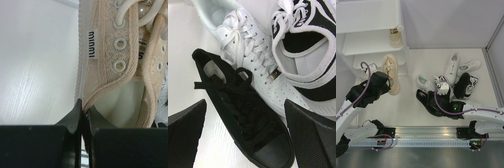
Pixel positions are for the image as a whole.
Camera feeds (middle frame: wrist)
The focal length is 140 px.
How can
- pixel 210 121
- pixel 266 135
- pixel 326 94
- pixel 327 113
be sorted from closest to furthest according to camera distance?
pixel 326 94, pixel 327 113, pixel 266 135, pixel 210 121

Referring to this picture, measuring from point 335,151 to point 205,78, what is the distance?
21.7 centimetres

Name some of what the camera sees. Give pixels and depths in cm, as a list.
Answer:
- black shoe (240,118): 22.1 cm

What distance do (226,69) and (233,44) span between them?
0.053m

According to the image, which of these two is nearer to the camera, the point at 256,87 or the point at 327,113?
the point at 327,113

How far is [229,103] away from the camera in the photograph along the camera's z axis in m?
0.217

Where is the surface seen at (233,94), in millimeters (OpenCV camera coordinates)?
(-32, 18, 224)

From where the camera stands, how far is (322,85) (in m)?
0.131

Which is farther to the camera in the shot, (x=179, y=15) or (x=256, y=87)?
(x=179, y=15)

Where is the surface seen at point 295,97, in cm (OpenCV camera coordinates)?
(6.7, 2.1, 21.2)

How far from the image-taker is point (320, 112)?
16.3cm

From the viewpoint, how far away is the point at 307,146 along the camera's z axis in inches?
3.70

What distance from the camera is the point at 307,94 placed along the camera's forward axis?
0.153m

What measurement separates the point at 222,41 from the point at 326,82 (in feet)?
0.493

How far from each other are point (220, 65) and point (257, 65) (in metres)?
0.073

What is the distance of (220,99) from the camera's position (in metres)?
0.228

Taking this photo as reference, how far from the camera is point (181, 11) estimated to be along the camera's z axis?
0.346 meters

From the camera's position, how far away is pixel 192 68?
308 mm
